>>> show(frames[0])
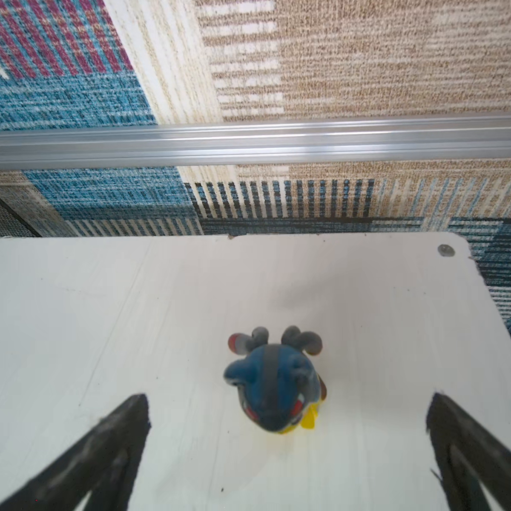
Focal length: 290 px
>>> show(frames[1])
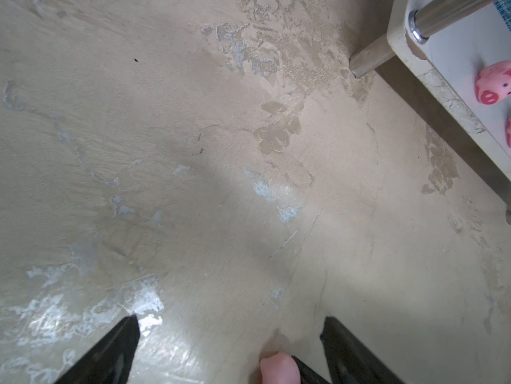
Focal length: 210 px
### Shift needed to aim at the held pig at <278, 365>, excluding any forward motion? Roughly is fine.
4 centimeters to the right, then 10 centimeters down

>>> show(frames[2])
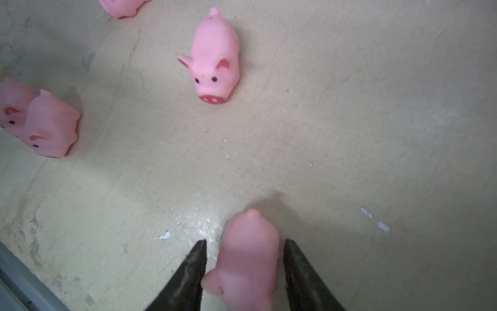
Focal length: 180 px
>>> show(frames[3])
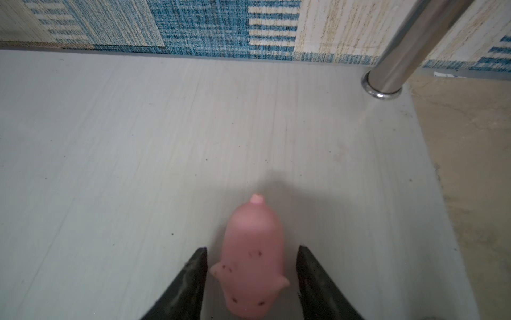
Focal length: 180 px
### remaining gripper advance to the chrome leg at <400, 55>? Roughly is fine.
approx. 7 centimeters

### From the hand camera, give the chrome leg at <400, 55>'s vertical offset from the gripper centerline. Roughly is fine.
9 centimeters up

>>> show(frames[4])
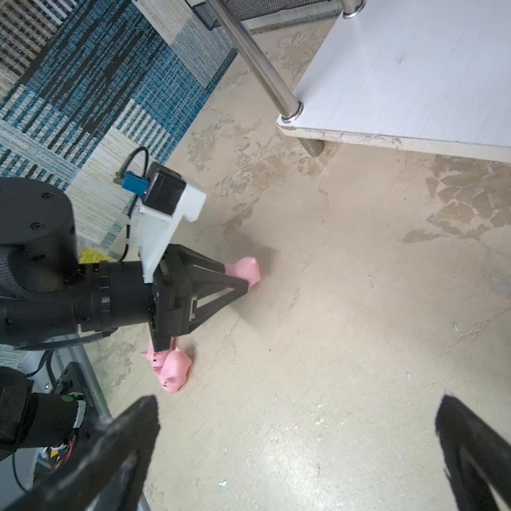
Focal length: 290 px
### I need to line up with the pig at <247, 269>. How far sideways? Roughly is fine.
6 centimeters to the left

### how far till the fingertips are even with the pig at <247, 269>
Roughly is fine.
approx. 23 centimeters

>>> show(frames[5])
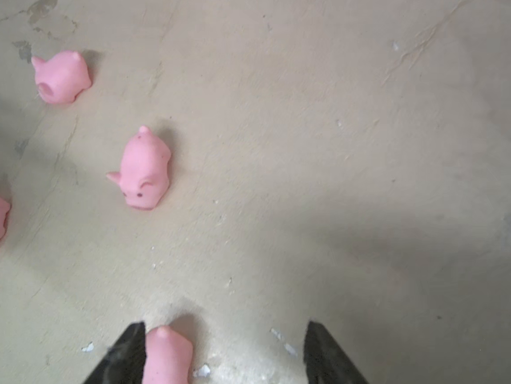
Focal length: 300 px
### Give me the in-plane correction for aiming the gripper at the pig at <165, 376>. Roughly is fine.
3 centimeters to the left, then 7 centimeters down

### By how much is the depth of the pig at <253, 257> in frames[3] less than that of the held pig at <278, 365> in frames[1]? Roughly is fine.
9 centimeters

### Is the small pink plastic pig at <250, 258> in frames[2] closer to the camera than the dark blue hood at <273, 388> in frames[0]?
yes

